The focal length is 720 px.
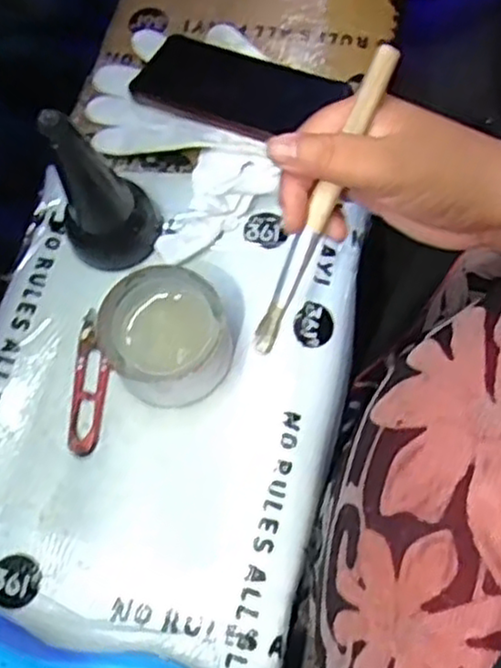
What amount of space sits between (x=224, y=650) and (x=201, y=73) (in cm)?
43.5

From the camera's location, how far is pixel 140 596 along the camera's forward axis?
0.47 meters

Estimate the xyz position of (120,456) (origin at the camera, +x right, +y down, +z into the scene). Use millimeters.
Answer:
(-87, 82, 501)

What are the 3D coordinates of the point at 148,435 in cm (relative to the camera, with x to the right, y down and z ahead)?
(-6.9, 6.8, 50.4)

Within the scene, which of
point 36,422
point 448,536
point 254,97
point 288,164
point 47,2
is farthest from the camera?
point 47,2

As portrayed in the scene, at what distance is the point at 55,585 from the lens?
47.4cm

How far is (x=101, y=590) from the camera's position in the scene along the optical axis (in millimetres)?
471

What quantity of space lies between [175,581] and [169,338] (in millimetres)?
155

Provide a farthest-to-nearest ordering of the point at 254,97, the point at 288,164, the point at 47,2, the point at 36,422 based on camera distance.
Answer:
the point at 47,2
the point at 254,97
the point at 36,422
the point at 288,164

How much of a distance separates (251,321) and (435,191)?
0.23 metres

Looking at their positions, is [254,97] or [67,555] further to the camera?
[254,97]

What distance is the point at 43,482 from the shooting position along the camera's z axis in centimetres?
49.9

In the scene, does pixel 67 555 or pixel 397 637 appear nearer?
pixel 397 637

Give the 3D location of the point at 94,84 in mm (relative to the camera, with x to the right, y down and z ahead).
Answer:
(-134, -215, 616)

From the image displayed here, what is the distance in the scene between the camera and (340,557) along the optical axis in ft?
1.15

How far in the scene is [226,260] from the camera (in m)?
0.55

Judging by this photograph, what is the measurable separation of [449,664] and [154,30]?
1.821ft

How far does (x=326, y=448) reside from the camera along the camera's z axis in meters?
0.49

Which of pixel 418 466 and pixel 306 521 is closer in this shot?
pixel 418 466

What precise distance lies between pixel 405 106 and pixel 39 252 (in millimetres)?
325

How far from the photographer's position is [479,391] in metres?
0.32

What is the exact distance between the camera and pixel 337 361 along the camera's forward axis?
1.700 ft

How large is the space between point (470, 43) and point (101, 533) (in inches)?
22.88
